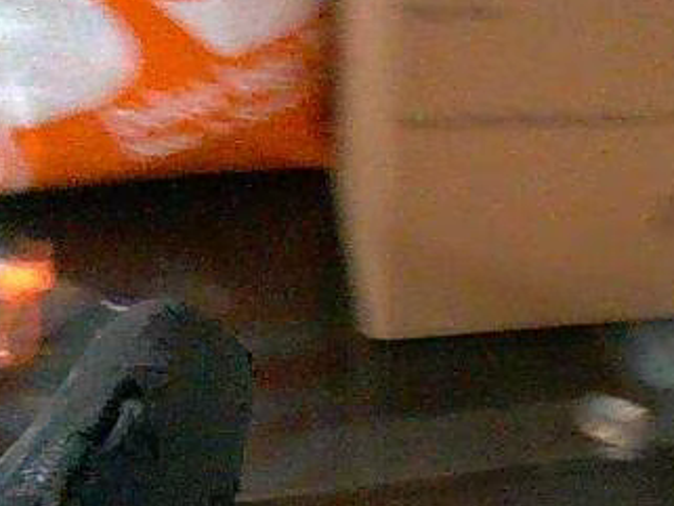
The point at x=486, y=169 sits 35.5 cm from the camera.
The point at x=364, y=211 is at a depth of 37.9 cm.
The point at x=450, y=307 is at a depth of 41.3 cm.
